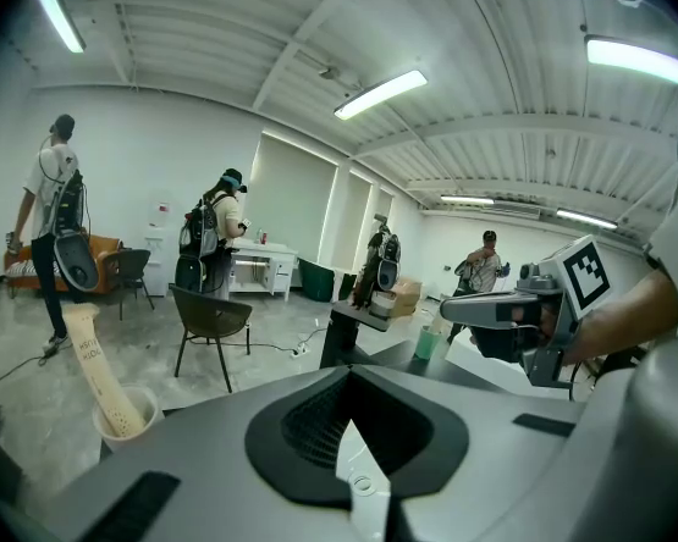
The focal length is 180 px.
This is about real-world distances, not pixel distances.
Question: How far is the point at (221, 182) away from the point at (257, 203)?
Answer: 1.38 m

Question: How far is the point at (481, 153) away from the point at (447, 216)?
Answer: 2.56 m

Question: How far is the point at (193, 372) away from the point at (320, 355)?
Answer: 1.07 m

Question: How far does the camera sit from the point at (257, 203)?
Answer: 2.72 m

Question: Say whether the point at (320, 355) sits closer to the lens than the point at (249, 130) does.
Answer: Yes

